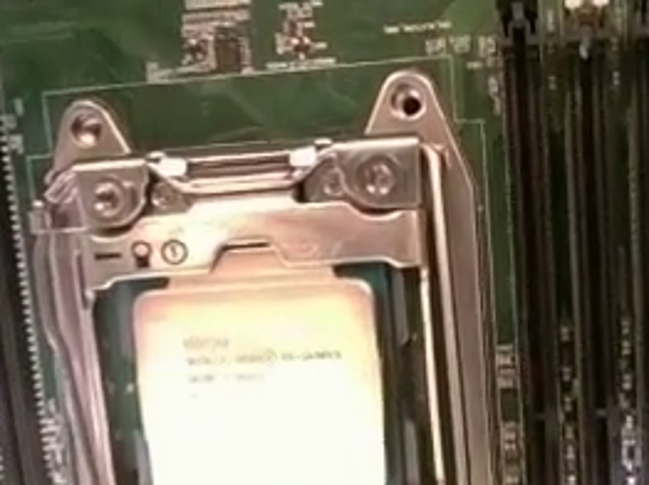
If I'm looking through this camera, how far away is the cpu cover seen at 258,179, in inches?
6.5 in
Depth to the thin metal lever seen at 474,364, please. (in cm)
16.4 cm
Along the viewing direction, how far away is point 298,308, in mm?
164 mm
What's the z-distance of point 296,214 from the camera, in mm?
164 mm
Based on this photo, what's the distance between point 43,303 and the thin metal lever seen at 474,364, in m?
0.076 m
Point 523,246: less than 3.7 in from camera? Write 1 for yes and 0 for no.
0
